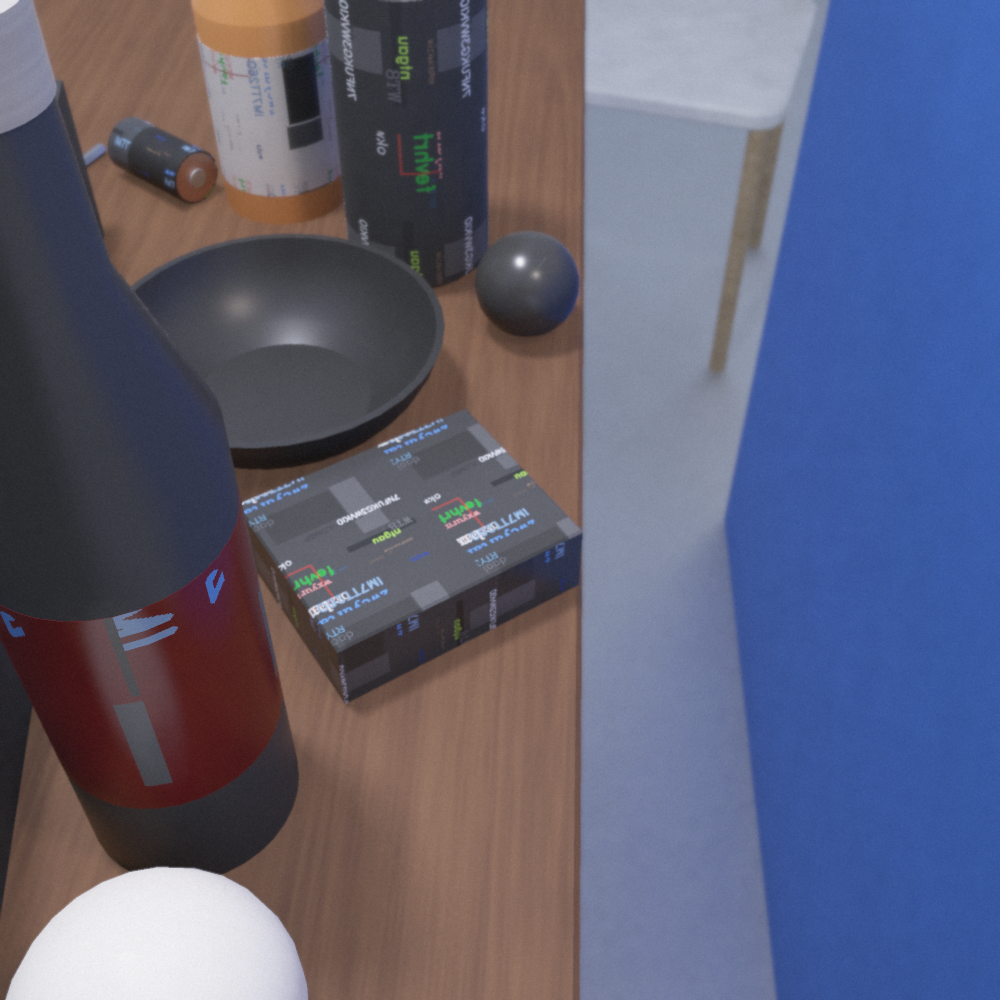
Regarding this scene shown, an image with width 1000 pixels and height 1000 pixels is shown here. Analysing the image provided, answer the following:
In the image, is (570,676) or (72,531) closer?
(72,531)

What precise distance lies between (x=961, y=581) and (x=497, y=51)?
0.43 meters

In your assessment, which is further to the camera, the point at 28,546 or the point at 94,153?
the point at 94,153

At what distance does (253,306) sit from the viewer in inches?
19.12

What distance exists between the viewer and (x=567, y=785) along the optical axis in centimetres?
34.8

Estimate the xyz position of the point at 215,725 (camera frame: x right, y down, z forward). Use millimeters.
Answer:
(-68, 54, 285)

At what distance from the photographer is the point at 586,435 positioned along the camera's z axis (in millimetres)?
1842

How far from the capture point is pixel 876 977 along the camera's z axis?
0.89m

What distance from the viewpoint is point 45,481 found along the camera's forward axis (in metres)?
0.22

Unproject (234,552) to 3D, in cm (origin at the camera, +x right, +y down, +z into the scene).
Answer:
(-5.9, 1.2, 26.4)

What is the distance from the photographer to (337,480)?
397mm

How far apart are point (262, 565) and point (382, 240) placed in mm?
171

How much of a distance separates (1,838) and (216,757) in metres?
0.08

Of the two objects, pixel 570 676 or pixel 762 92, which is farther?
pixel 762 92

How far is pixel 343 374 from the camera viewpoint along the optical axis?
472mm

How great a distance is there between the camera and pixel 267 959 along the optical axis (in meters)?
0.26

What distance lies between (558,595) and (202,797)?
0.471 ft
